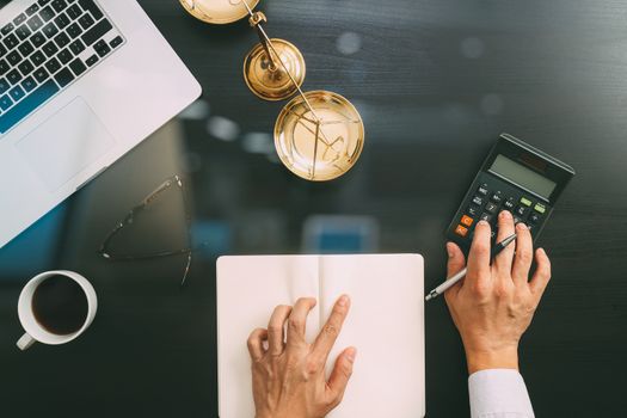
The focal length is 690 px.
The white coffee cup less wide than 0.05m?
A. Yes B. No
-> B
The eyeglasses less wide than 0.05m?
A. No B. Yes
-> A
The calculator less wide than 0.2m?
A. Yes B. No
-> A
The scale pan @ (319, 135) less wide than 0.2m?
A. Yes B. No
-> A
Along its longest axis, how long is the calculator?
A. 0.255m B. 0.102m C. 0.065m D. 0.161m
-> D
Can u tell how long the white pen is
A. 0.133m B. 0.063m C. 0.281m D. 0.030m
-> A
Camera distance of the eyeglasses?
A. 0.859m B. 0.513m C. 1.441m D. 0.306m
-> A
